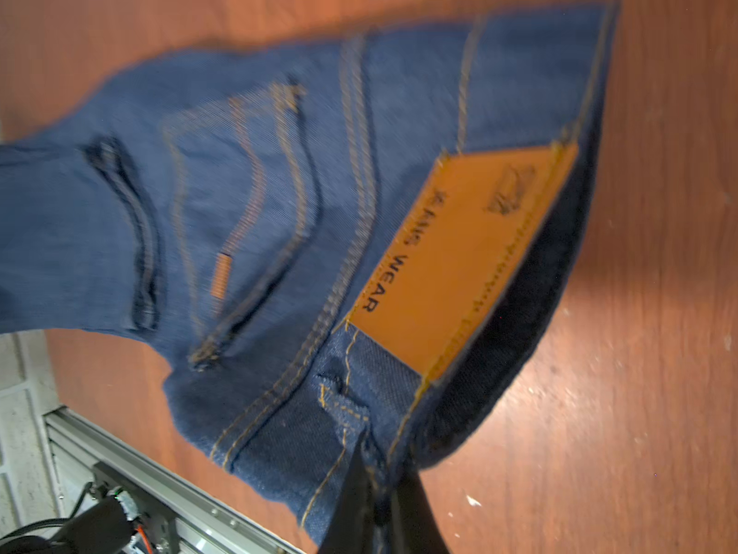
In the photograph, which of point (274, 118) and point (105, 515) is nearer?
point (274, 118)

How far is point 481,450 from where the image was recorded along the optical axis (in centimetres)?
16.8

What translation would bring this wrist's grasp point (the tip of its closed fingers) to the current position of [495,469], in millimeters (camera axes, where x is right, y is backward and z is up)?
(65, -70, -48)

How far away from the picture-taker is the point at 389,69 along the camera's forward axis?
0.133m

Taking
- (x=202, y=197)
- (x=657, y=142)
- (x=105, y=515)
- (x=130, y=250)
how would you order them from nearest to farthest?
(x=657, y=142)
(x=202, y=197)
(x=130, y=250)
(x=105, y=515)

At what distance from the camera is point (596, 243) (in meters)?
0.126

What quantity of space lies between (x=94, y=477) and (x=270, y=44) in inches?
24.02

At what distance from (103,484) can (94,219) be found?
37.5 cm

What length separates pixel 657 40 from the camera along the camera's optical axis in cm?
10.6

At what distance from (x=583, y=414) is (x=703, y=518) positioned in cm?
5.4

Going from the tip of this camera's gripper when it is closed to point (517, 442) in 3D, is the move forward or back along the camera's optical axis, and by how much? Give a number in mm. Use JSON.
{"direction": "forward", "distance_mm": 62}

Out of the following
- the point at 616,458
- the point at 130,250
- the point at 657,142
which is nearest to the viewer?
the point at 657,142

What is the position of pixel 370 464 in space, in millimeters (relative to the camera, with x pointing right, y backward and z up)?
(1, -74, -41)

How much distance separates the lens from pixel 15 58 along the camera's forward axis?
1.301ft

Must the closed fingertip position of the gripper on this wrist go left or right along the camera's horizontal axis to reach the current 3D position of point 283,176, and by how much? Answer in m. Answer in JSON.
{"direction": "left", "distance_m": 0.052}

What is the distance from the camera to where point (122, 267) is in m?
0.313

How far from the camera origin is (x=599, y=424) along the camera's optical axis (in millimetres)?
137

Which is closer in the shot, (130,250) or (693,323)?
(693,323)

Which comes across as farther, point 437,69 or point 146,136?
point 146,136

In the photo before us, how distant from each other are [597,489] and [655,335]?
0.243ft

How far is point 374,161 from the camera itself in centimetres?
14.7

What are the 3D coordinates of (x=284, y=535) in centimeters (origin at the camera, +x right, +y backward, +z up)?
(-7.3, -28.2, -21.3)

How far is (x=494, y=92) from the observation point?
0.391 feet

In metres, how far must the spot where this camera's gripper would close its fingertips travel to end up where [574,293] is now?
0.104

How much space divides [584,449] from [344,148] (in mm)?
177

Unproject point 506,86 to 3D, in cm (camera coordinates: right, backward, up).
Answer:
(5.4, -11.8, 7.0)

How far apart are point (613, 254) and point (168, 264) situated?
0.305m
